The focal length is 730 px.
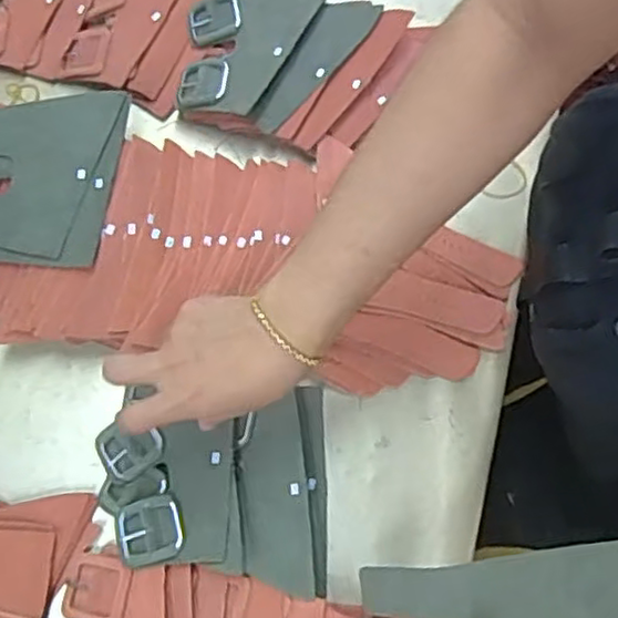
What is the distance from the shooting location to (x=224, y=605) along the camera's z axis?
51.5 centimetres

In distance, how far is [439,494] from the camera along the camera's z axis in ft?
1.867

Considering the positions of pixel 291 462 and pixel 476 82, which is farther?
pixel 291 462

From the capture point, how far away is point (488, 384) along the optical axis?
59.1 centimetres

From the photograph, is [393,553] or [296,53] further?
[296,53]

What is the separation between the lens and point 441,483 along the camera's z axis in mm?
570

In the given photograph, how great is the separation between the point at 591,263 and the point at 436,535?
240mm

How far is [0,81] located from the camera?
624 millimetres

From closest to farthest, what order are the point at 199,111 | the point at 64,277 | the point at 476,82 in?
1. the point at 476,82
2. the point at 64,277
3. the point at 199,111

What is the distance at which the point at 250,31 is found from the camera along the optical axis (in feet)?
2.014

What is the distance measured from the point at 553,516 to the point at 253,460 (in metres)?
0.322

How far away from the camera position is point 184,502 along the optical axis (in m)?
0.529

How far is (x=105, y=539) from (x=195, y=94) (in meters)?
0.361

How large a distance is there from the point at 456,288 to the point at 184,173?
234 mm

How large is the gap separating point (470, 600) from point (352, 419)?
0.596 feet

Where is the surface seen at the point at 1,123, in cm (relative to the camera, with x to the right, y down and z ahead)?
(-23.7, -14.3, 54.3)

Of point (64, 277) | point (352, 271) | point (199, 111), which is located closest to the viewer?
point (352, 271)

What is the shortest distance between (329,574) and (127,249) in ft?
0.924

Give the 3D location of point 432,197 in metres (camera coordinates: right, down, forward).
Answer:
(0.065, -0.060, 0.398)

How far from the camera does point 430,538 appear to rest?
1.831ft

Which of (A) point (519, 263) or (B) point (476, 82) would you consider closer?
(B) point (476, 82)

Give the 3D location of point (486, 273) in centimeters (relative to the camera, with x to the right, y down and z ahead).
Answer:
(14.2, -3.0, 60.5)

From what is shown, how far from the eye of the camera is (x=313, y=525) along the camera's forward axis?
0.542m
